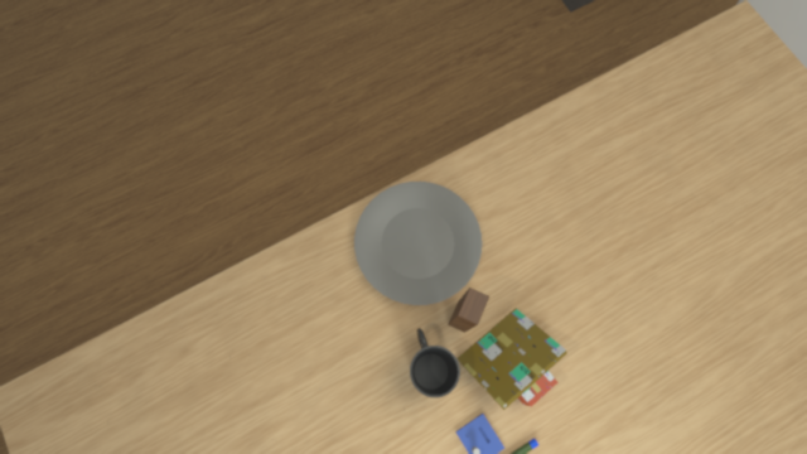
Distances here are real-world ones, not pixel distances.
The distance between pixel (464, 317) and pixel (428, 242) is 0.242m.
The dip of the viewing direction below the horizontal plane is 74 deg.
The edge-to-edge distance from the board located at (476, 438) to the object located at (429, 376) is 0.078m.
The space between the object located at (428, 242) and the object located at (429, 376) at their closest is 0.056m.
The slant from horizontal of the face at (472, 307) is 0 deg.
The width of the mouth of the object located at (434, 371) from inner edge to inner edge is 0.078m.
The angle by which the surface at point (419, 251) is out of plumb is 90 deg.
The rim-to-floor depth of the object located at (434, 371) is 0.102m.
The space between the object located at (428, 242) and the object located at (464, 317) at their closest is 0.013m.
